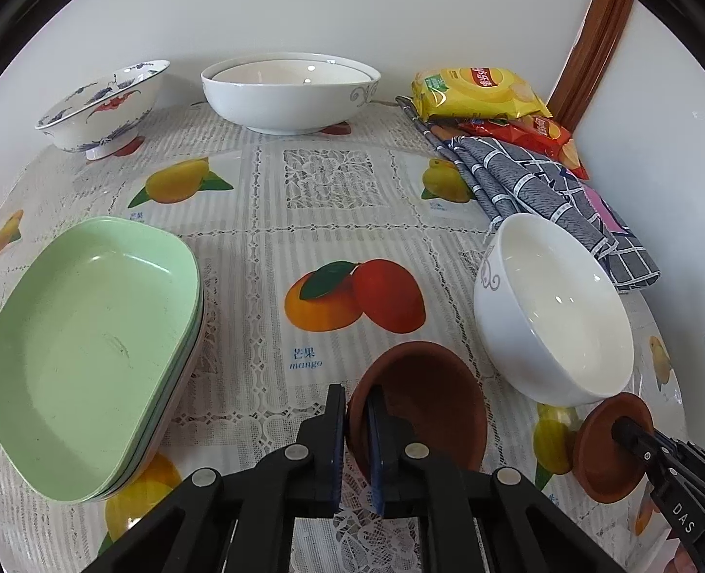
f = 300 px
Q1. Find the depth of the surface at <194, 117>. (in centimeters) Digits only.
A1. 30.1

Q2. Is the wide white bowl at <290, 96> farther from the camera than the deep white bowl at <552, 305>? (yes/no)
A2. Yes

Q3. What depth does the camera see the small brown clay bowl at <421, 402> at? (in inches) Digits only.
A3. 5.3

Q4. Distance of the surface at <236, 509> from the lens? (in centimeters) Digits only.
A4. 5.7

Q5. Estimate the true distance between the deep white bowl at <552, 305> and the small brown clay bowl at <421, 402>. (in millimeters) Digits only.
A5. 129

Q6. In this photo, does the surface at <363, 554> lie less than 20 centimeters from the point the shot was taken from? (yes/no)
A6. Yes

